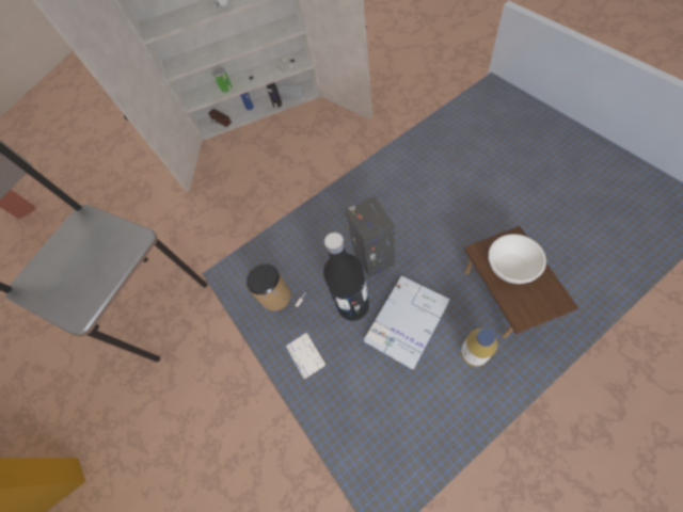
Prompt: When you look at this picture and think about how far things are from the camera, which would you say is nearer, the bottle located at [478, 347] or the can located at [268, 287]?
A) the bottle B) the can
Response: A

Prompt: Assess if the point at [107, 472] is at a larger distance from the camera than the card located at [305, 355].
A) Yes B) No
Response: A

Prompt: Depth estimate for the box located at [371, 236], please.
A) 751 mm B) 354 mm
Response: A

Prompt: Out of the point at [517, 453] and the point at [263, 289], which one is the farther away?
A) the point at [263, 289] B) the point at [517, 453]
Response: B

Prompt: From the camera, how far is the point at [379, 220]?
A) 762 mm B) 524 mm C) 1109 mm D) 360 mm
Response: A

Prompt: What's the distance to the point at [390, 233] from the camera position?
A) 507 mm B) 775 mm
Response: B

